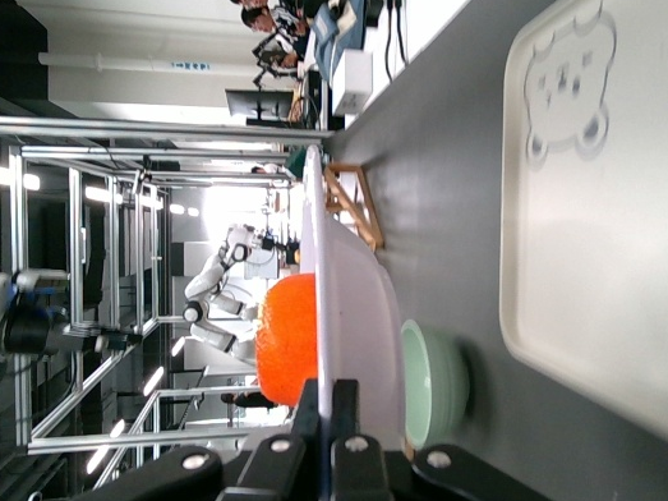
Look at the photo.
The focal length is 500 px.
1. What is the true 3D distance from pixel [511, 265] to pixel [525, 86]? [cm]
15.6cm
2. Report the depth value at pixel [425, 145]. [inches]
27.2in
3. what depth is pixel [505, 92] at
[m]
0.439m
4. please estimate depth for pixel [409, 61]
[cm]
78.4cm
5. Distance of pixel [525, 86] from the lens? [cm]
41.4cm
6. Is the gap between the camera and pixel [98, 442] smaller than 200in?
yep
